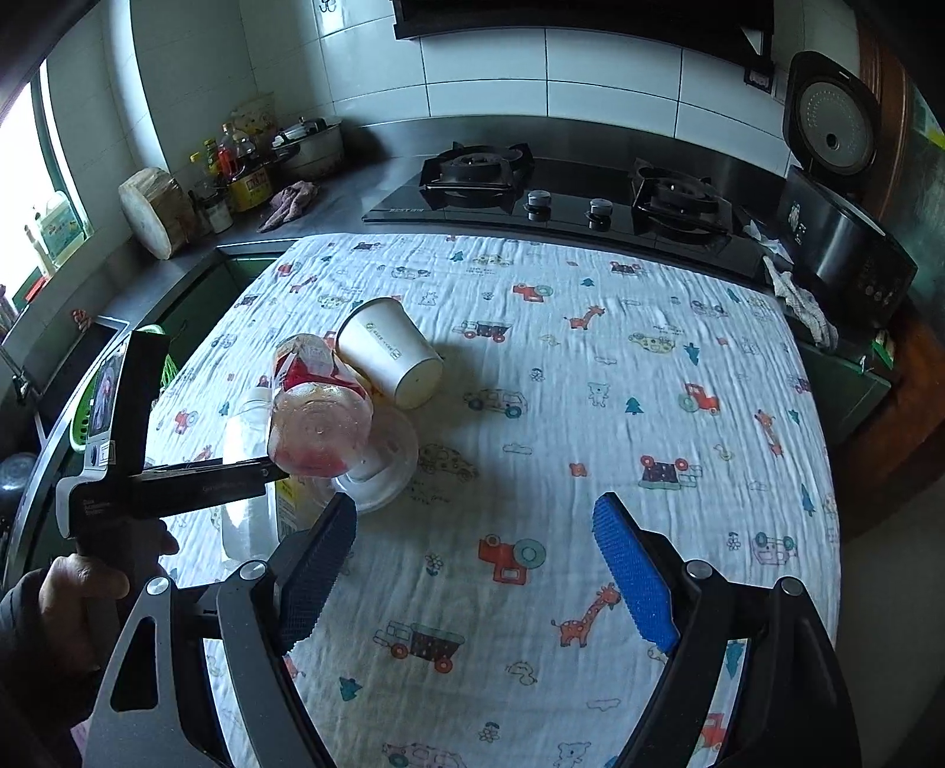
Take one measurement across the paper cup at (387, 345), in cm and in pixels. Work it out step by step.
Actual size ≈ 9.9 cm
Edge pixels: (350, 313), (437, 388)
Apparent size = √((437 - 350)² + (388 - 313)²) = 115 px
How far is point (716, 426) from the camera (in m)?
0.268
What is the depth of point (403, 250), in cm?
48.3
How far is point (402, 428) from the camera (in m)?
0.271
